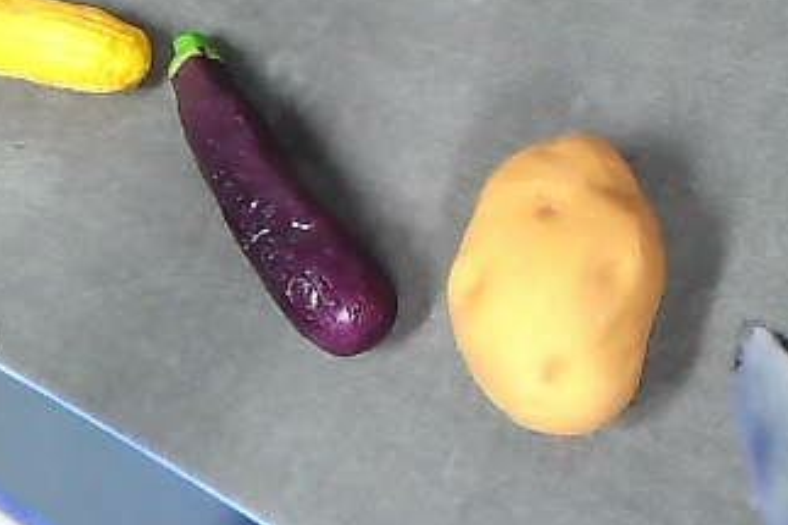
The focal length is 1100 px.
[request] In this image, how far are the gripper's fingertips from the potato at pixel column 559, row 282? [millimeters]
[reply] 199
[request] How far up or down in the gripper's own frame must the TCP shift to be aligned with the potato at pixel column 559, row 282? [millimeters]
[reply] 84 down
